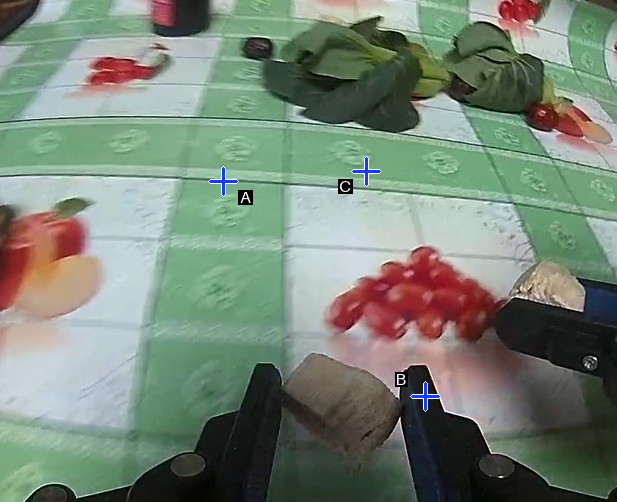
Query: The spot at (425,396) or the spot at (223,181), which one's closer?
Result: spot at (425,396)
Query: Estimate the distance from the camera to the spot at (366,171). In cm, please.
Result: 26.6
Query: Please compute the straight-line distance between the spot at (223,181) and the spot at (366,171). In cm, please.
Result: 8.2
